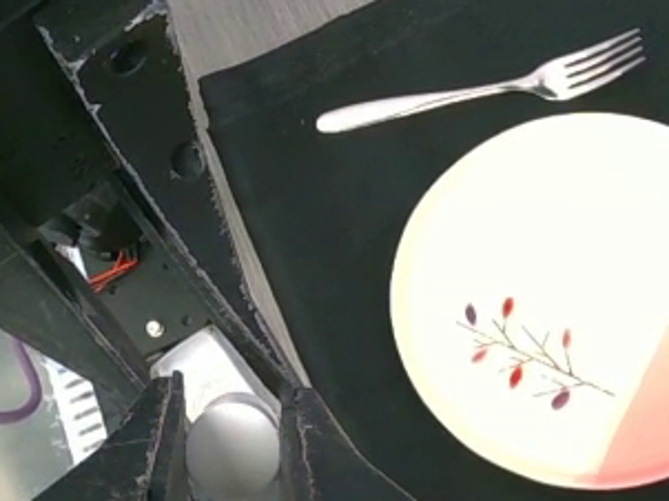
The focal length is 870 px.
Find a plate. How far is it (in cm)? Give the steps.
Location: (594, 291)
Endpoints: (593, 114), (593, 488)
Size in the image = 488 - 114 = 374 px
Physical size ~ 20.8 cm
Depth = focal length * physical size / size in the image = 870 * 20.8 / 374 = 48.4 cm
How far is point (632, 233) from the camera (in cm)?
47.2
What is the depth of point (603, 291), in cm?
47.1
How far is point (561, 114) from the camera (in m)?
0.50
